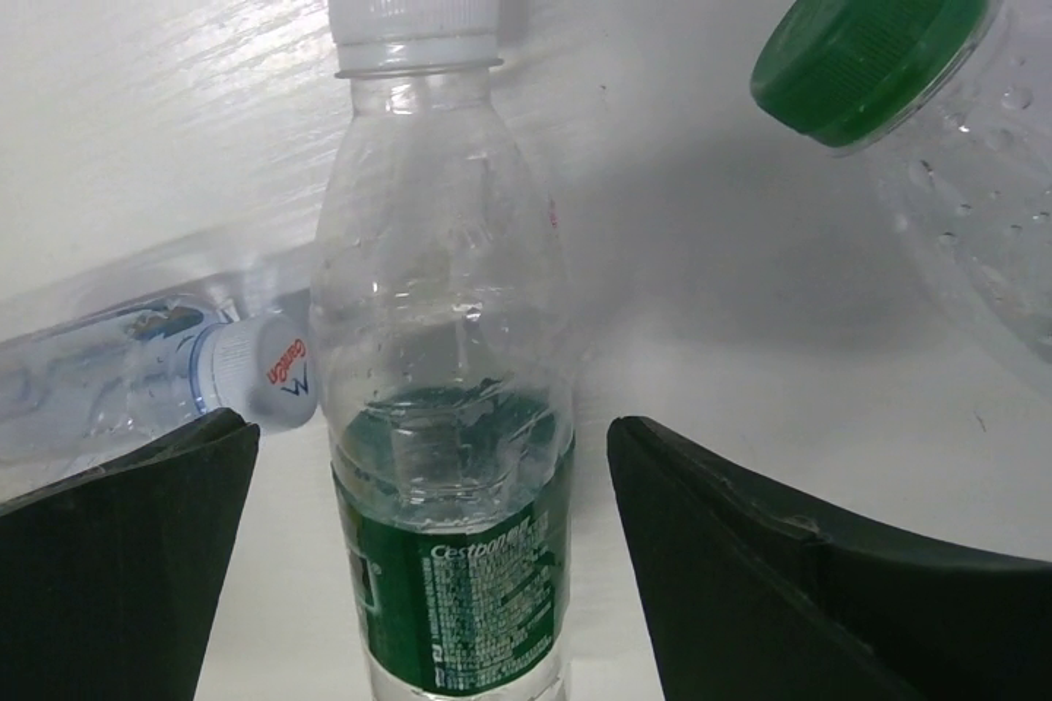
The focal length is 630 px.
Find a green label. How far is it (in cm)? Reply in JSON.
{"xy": [459, 592], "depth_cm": 14.4}
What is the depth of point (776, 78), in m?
0.107
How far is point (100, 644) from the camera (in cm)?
8.4
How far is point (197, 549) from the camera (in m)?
0.117
